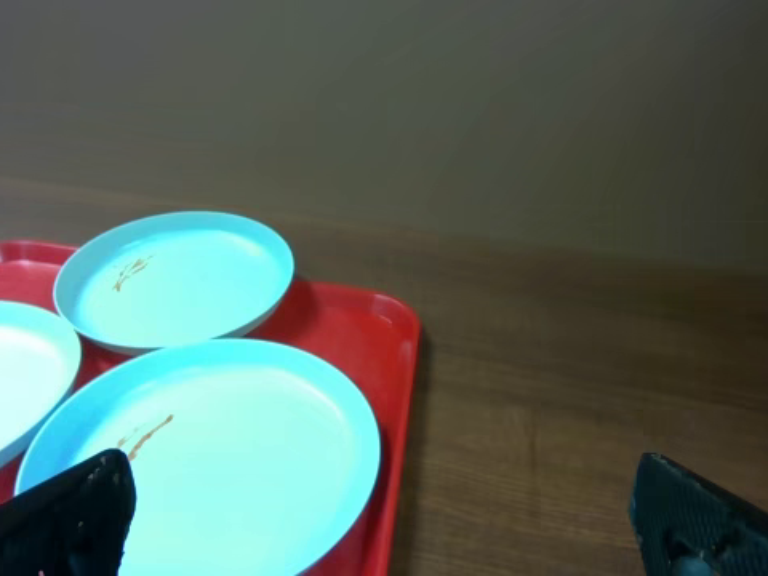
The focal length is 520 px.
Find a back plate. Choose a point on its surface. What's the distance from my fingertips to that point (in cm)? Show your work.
Where the fingertips would meet: at (381, 476), depth ≈ 9.5 cm
Back plate: at (175, 276), depth ≈ 44.8 cm
Forward = object depth - fingertip depth = 44.8 - 9.5 = 35.3 cm
Right of the fingertips ≈ -17.9 cm
Down from the fingertips ≈ -4.3 cm
Distance = √(forward² + right² + down²) = √(35.3² + (-17.9)² + (-4.3)²) = 39.8 cm
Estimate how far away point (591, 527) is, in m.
0.283
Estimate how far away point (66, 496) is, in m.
0.075
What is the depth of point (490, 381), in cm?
38.4
